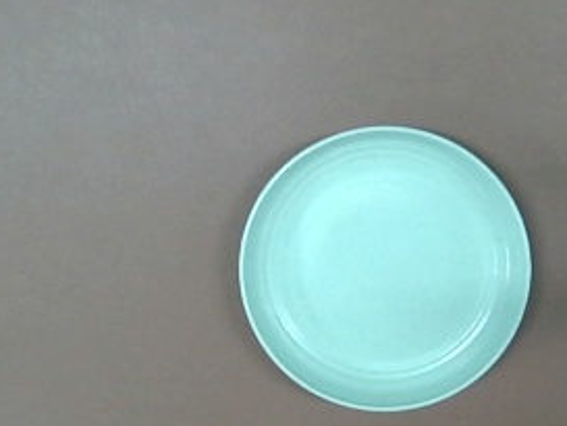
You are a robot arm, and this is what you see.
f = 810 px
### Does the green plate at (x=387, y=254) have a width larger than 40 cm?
Nope

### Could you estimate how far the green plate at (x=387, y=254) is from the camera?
Approximately 57.1 cm

